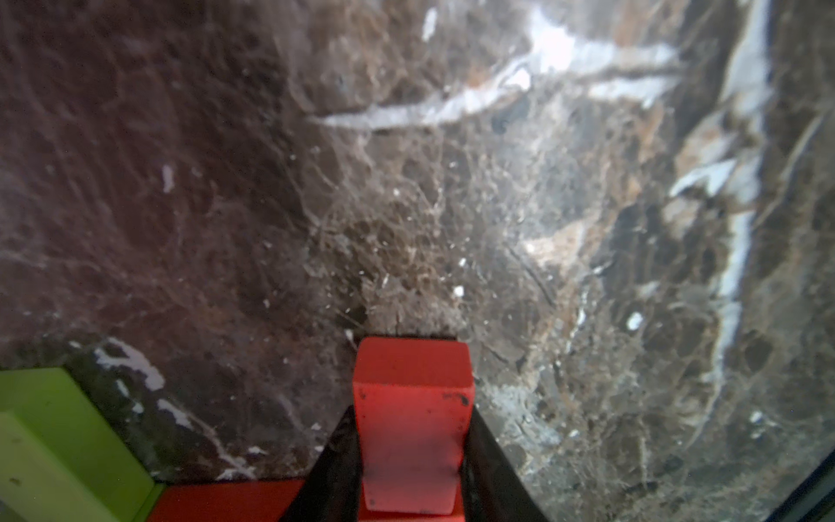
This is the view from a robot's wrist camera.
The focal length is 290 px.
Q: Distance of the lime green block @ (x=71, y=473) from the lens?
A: ~8.8 cm
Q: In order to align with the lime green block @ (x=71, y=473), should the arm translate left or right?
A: left
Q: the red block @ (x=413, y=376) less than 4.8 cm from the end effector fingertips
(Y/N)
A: Y
